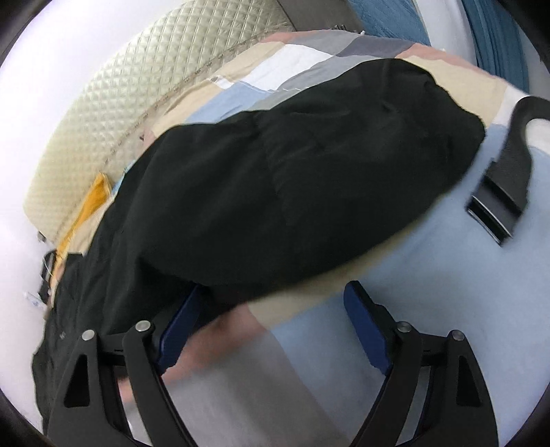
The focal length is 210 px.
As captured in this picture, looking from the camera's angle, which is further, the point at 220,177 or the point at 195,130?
the point at 195,130

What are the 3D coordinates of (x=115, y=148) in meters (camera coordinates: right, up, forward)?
(-0.698, 0.347, 0.701)

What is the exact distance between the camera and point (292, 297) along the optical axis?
0.380 feet

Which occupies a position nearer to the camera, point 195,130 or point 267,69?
point 195,130

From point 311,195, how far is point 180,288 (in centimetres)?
8.3

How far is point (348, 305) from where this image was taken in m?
0.094

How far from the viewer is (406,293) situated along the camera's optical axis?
0.284 feet

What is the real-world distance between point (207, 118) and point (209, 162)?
1.368ft

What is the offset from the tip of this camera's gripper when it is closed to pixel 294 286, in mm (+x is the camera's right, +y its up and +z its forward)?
(11, 2, -10)

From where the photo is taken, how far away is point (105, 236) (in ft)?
0.536

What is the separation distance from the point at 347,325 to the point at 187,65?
947 millimetres

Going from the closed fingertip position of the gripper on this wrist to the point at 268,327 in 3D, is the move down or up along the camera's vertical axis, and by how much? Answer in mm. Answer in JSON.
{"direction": "down", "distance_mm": 21}

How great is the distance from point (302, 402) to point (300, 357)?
25 millimetres

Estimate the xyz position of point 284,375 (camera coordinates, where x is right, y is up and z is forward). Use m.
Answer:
(0.006, -0.076, 0.089)

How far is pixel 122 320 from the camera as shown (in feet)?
0.332

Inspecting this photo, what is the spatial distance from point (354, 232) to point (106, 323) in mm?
180

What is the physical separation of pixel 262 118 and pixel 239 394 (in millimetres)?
171

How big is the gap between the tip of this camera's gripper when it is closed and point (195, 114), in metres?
0.511

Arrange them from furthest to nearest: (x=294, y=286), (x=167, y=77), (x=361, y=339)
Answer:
1. (x=167, y=77)
2. (x=294, y=286)
3. (x=361, y=339)

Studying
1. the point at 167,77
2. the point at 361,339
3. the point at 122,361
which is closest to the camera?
the point at 122,361

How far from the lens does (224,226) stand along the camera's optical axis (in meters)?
0.098

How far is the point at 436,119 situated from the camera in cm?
9.0

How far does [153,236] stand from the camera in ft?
0.315

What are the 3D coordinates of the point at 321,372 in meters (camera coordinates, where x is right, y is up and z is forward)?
(0.024, -0.070, 0.083)

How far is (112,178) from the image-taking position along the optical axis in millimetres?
764

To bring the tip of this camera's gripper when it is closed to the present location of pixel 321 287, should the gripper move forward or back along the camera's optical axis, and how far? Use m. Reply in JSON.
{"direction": "back", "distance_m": 0.018}

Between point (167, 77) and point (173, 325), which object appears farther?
point (167, 77)
